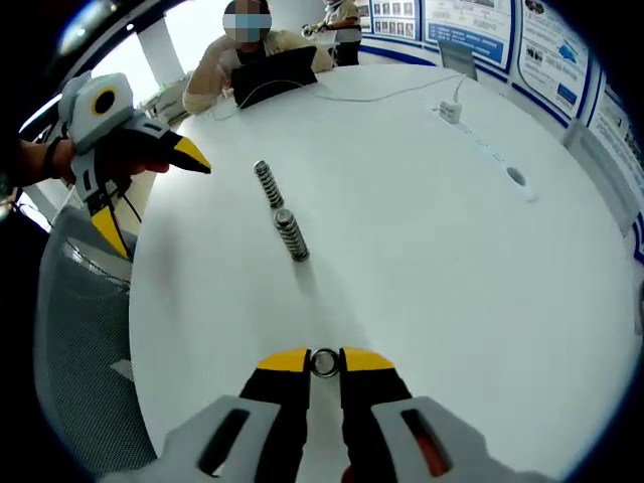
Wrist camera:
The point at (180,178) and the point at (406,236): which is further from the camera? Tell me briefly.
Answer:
The point at (180,178) is more distant.
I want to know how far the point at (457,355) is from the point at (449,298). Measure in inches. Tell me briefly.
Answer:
2.0 inches
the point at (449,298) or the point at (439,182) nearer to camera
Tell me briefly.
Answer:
The point at (449,298) is closest.
